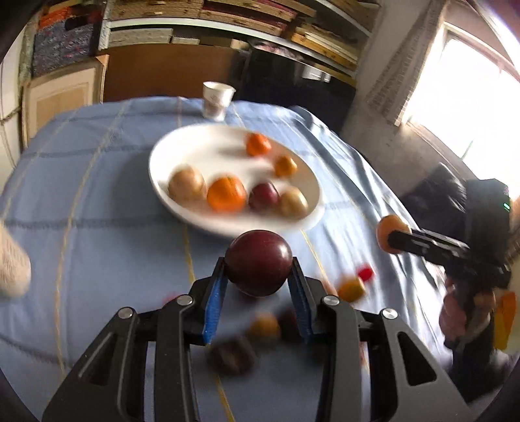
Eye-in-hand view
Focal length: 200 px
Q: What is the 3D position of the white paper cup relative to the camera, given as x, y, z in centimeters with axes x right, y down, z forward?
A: [-9.2, -25.9, 40.0]
